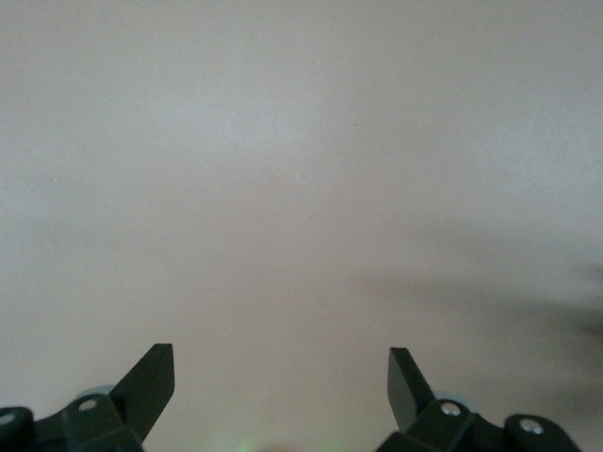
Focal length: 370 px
The camera depth at point 466,267 is 0.586 meters.
By my estimate, point 270,233 is 0.616 meters from the camera.
By my estimate, point 353,408 is 0.650 meters from the camera.
Depth comparison of point 36,291 and point 397,171: the farther is point 36,291.
